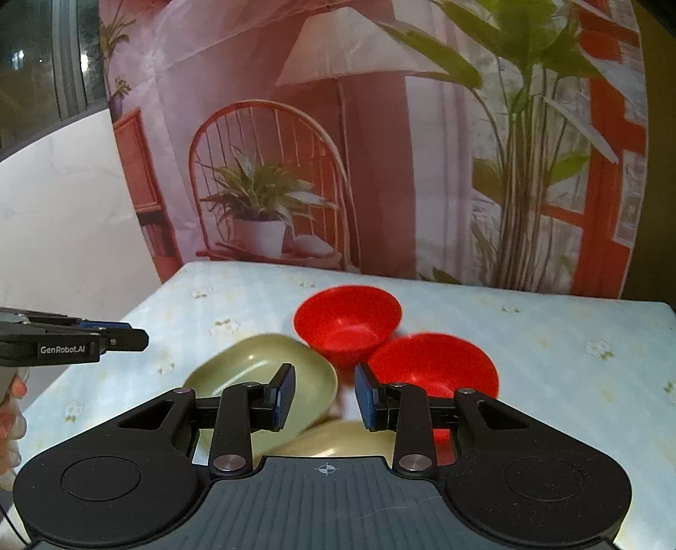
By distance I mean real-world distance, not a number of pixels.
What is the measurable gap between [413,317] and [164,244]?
2.552 ft

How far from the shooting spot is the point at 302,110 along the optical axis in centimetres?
47.3

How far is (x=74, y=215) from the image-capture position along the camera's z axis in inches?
32.27

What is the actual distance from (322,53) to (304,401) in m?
0.501

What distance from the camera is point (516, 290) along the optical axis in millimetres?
470

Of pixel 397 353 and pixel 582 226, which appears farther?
pixel 582 226

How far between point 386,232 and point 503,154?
0.809ft

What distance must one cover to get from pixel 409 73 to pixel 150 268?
3.562 ft

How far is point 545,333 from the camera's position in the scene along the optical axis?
325 mm

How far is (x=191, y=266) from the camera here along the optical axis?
65.8 centimetres

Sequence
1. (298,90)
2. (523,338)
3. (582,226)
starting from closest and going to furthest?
(523,338)
(582,226)
(298,90)

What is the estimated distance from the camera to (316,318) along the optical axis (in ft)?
1.231

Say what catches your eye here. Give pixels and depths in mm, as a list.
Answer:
- green plate (262,368): 348 mm
- white wall (63,211): 786 mm

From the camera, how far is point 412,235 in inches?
20.53

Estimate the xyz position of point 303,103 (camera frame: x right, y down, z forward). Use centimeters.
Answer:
(-3.5, -32.6, 46.5)

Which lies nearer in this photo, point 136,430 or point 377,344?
point 136,430

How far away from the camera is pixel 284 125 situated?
50.4cm

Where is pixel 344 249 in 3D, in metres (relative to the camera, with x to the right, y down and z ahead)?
(0.039, -0.088, 0.604)
